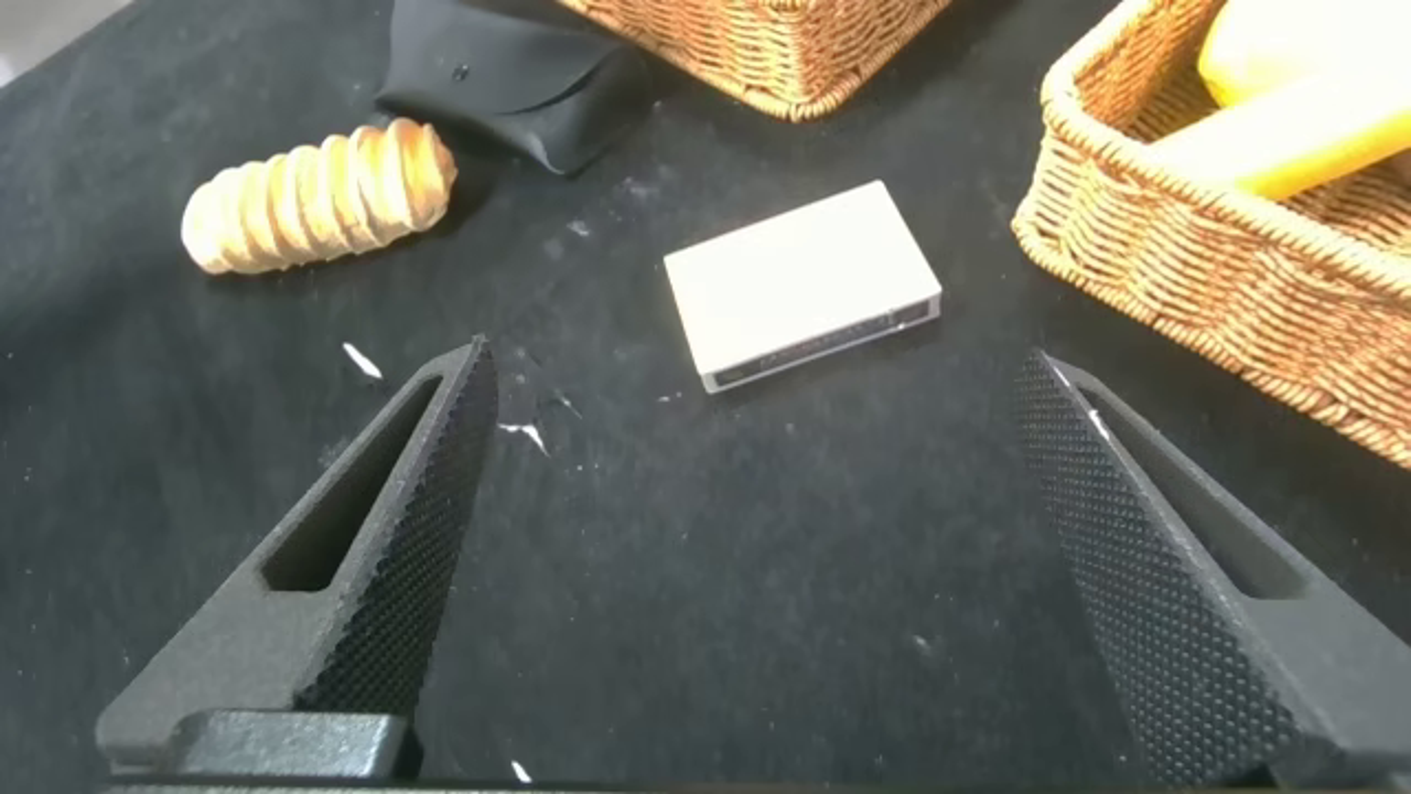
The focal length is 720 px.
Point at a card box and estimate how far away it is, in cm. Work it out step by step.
Location: (803, 281)
Endpoints: (683, 326), (918, 245)
Span in pixels = √((918 − 683)² + (326 − 245)²) = 249 px
Real span ≈ 9.7 cm
Distance from the camera = focal length × real span ÷ span in pixels = 720 × 9.7 ÷ 249 = 28.0 cm
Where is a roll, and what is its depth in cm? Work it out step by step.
Location: (320, 197)
Endpoints: (182, 242), (455, 163)
Span in pixels = √((455 − 182)² + (242 − 163)²) = 284 px
Real span ≈ 15.0 cm
Distance from the camera = focal length × real span ÷ span in pixels = 720 × 15.0 ÷ 284 = 38.0 cm
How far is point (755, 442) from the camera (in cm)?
27.3
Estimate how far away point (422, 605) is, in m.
0.092
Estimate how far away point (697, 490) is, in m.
0.270
